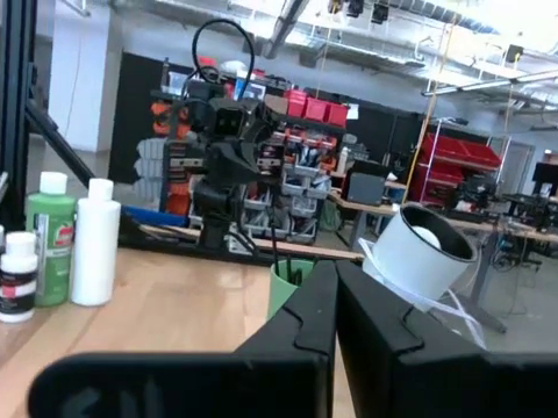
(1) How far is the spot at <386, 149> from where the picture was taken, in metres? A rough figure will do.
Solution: 4.7 m
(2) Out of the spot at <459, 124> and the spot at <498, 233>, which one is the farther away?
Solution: The spot at <459, 124>
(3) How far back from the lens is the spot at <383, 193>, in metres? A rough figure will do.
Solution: 2.3 m
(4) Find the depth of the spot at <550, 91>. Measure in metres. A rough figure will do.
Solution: 4.7 m
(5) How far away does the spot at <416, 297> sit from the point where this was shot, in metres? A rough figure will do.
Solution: 0.4 m
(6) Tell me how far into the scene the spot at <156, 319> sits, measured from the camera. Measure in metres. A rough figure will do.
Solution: 0.5 m
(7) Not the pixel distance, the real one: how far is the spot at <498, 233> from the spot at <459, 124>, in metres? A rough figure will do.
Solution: 2.8 m
